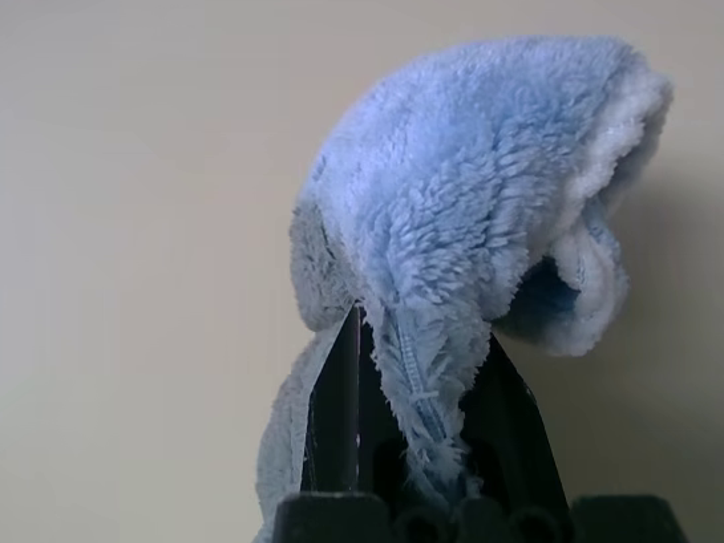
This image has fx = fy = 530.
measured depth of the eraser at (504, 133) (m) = no eraser in this image
range to the rag at (480, 202) (m) = 0.089
